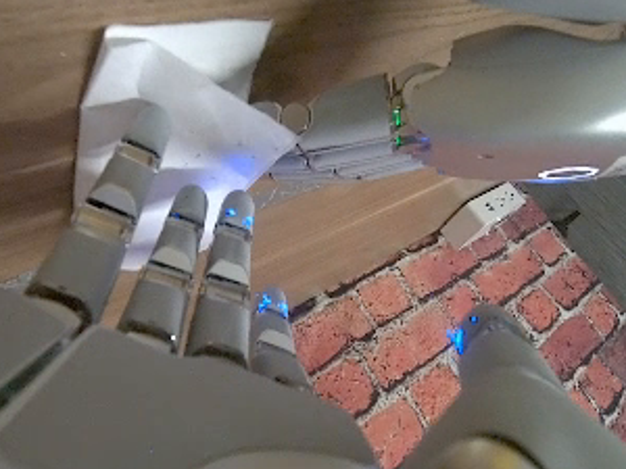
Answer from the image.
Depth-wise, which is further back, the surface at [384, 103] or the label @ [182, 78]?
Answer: The surface at [384, 103]
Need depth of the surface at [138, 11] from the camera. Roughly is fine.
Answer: Approximately 0.14 m
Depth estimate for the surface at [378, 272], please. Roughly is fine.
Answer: Approximately 0.69 m
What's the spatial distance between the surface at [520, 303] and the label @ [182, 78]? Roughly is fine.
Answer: Approximately 0.76 m
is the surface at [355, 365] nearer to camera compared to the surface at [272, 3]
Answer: Nope
